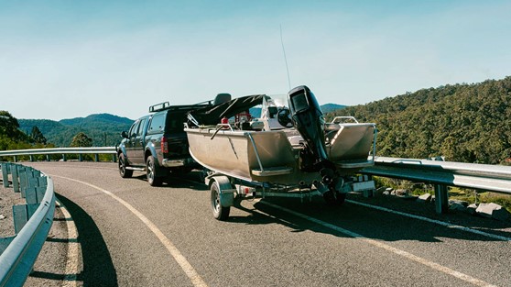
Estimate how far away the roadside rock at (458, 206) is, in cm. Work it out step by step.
Endpoints: (448, 204), (468, 205)
Physical span ≈ 36.1 cm
Apparent span = √((468 - 448)² + (205 - 204)²) = 20 px
Focal length ≈ 410 px
Distance from the camera = focal length × physical span / apparent span = 410 × 36.1 / 20 = 740.0 cm
